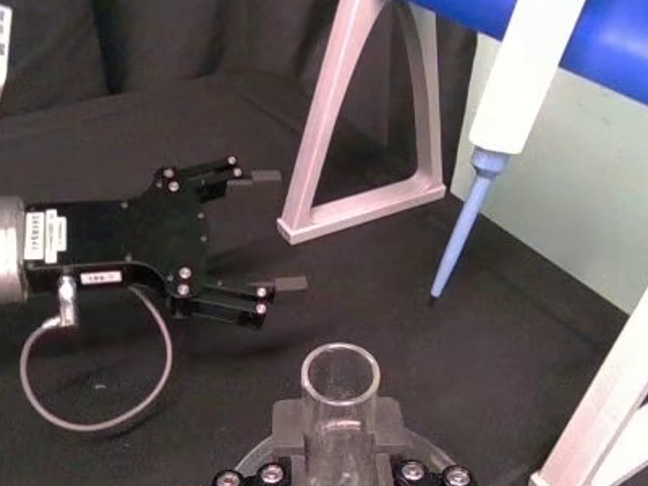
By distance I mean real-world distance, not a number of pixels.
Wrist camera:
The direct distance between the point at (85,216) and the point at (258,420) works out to 161 mm.
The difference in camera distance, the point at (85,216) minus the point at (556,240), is -564 mm.
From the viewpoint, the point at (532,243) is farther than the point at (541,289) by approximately 436 mm.
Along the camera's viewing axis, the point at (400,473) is 150 mm out.
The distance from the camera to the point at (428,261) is 526 mm.
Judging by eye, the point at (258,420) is 393 mm from the camera.
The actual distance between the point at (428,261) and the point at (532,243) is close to 466 mm.
